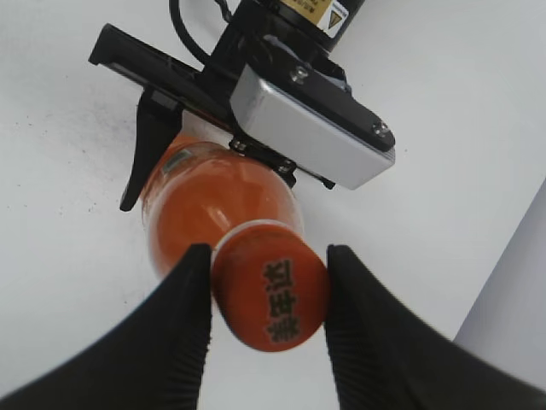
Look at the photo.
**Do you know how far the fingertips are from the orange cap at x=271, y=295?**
18 mm

